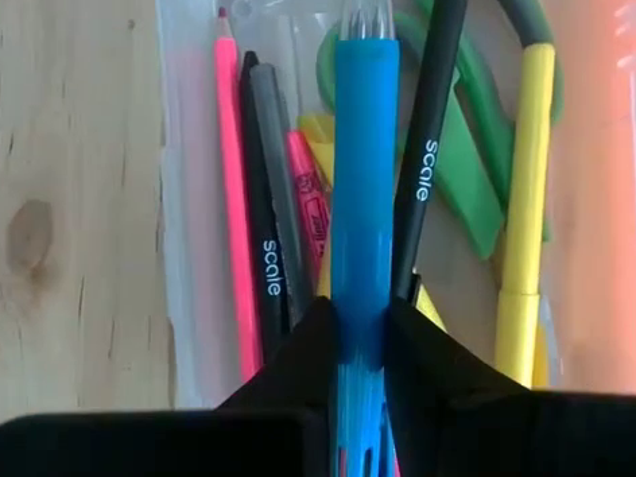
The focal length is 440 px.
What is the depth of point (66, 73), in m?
0.156
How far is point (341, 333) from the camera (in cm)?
9.8
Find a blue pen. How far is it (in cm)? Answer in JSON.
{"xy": [367, 50], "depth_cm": 8.5}
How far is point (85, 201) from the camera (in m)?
0.157
